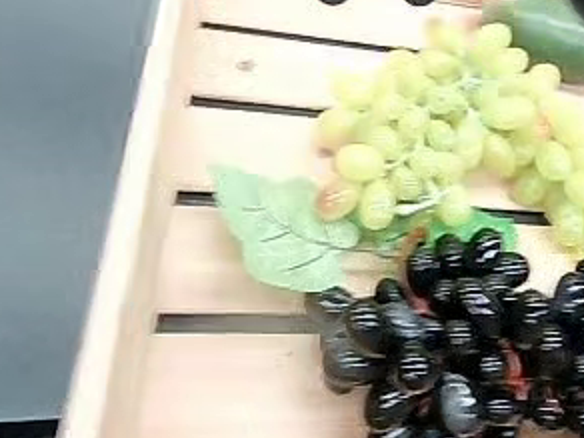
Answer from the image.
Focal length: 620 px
Between the spot at <239, 353> and the spot at <245, 105>, the one more in the foreground is the spot at <239, 353>.
The camera sees the spot at <317, 215> at a depth of 0.293 meters.
Seen from the camera, the spot at <551, 397> lies at a depth of 0.250 meters.
The spot at <435, 109> has a depth from the camera of 0.312 meters.
The estimated depth of the spot at <419, 249> from the camera is 0.279 meters.
The spot at <579, 413> appears at a camera distance of 0.247 meters.
